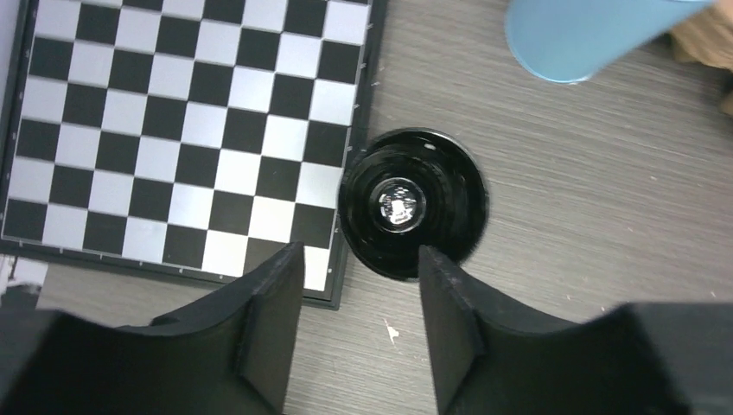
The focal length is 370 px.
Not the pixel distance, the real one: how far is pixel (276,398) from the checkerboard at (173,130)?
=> 0.290m
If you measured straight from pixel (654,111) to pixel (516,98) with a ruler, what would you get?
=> 0.132m
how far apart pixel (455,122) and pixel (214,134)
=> 0.215m
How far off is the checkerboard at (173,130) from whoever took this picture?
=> 0.321m
